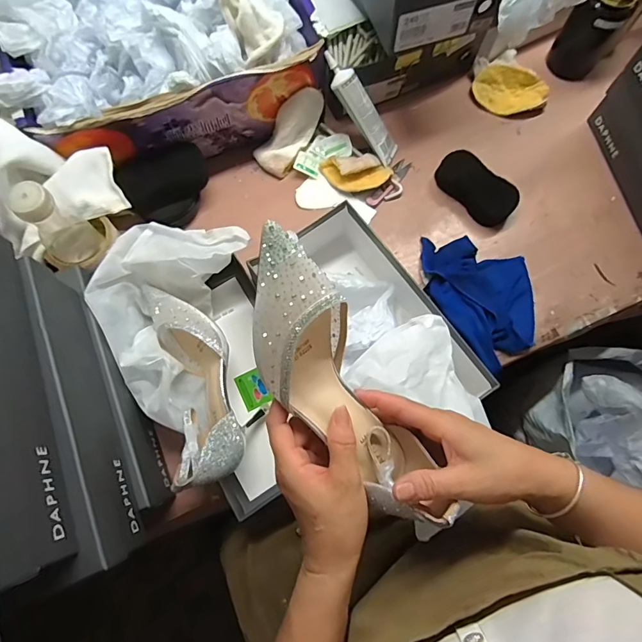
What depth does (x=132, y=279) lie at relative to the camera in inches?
21.35

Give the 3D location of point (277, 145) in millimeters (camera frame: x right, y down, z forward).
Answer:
(-67, -267, 649)

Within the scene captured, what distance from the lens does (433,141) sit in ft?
2.239

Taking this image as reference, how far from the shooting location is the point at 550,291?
1.984ft

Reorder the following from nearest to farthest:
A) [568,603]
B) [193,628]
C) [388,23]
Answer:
[568,603] < [388,23] < [193,628]

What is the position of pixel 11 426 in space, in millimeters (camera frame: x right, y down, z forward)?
(-232, 79, 320)

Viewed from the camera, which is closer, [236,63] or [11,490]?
[11,490]

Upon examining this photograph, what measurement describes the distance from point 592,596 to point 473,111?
680 millimetres

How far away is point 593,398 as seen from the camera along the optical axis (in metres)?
0.648

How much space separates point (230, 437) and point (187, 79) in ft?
1.437

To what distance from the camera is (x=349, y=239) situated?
2.009 ft

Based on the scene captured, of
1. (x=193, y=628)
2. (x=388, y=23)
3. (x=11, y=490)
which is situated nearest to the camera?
(x=11, y=490)

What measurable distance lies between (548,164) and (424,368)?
17.93 inches

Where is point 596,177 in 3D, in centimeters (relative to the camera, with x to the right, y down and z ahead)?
(43.3, -22.5, 67.0)

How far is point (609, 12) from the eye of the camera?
0.612 m

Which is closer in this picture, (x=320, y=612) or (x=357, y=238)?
(x=320, y=612)

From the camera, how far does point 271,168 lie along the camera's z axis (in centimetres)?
65.6

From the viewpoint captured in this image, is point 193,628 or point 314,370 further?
point 193,628

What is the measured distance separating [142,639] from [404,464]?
1129mm

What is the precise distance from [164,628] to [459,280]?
118.1 cm

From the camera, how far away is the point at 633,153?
0.602 metres

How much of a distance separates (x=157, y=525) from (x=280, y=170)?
515 mm

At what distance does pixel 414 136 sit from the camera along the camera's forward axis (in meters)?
0.682
